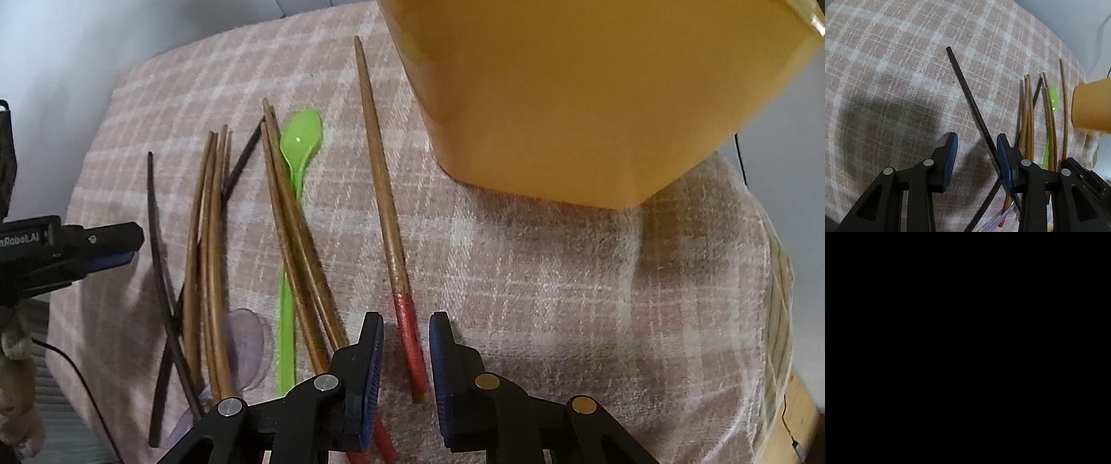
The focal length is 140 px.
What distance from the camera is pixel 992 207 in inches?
6.20

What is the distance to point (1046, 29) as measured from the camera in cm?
18.3

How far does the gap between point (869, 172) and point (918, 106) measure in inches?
3.63

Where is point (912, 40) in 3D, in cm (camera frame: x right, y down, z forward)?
(-5.9, -7.6, 11.7)

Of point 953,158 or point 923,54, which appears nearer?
point 953,158

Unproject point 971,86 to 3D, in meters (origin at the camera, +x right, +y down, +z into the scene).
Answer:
(0.003, -0.031, 0.141)

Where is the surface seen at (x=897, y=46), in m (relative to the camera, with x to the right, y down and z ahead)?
(-0.073, -0.068, 0.112)

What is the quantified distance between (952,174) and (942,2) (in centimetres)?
20.0

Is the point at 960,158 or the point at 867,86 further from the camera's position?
the point at 960,158

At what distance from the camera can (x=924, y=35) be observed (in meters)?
0.120

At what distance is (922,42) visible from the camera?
0.120 meters

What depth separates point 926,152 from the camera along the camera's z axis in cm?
12.8

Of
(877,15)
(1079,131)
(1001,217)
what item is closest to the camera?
(877,15)

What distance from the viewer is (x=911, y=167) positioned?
123 millimetres

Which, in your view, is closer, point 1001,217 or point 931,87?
point 931,87

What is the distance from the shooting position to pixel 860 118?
0.104 meters

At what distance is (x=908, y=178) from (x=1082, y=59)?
1.456 feet

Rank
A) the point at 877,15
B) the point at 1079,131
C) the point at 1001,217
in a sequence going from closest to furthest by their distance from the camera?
the point at 877,15 < the point at 1001,217 < the point at 1079,131

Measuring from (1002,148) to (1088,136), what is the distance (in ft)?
1.055

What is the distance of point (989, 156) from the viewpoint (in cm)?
15.2

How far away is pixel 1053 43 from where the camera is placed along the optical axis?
0.620 ft

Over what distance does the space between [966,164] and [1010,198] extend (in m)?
0.092

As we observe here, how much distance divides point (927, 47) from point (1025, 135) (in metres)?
0.151
